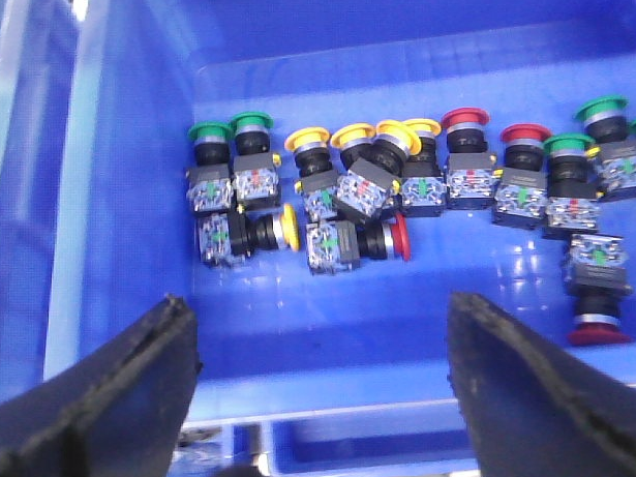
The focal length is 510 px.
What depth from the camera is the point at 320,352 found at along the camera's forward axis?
1.263 feet

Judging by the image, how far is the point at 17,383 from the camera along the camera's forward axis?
0.294 m

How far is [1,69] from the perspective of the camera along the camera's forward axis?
293mm

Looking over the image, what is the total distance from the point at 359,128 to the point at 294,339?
0.567 ft

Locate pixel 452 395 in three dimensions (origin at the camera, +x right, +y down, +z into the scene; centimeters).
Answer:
(5.6, 6.5, 21.5)

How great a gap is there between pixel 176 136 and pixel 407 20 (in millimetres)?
224

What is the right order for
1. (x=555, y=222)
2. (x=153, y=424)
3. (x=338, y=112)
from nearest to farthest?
(x=153, y=424) → (x=555, y=222) → (x=338, y=112)

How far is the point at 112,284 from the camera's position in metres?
0.276

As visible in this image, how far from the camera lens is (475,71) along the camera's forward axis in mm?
447

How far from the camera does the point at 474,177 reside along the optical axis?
0.385 m

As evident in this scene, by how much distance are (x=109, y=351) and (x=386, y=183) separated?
0.961ft

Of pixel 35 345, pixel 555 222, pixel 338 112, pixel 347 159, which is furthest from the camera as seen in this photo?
pixel 338 112

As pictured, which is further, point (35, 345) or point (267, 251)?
point (267, 251)

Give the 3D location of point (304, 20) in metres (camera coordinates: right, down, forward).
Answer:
(-0.011, -0.187, 0.427)

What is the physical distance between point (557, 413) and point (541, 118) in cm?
40.4

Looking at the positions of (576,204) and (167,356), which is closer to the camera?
(167,356)

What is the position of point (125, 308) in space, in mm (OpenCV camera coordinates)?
(-108, 39, 288)

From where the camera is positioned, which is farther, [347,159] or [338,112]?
[338,112]

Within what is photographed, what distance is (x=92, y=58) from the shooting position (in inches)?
11.38

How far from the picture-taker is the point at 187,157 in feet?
1.373

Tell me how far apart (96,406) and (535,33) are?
0.492 metres

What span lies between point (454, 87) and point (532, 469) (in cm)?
40.8

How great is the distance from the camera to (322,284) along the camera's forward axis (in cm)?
39.8
